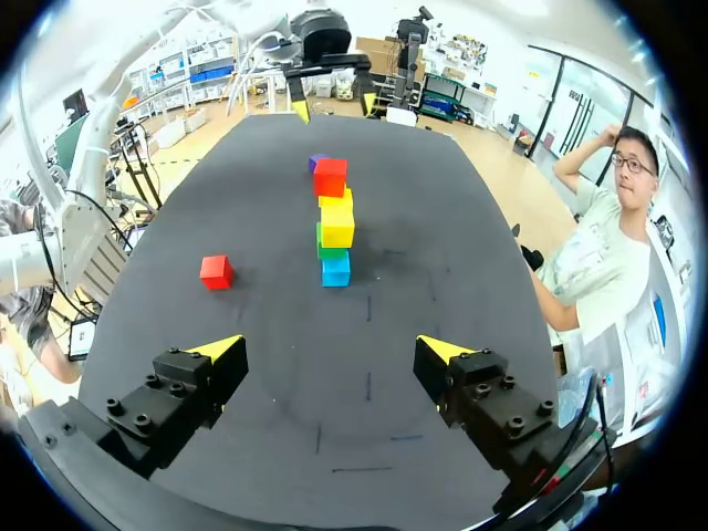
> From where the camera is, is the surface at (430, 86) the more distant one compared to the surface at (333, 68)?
yes
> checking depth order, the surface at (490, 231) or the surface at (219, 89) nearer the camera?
the surface at (490, 231)
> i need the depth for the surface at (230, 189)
around 37.6 centimetres
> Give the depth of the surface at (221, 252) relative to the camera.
around 29.2 centimetres
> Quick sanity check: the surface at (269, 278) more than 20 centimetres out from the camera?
yes
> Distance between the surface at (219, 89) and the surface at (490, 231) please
around 435.2 centimetres
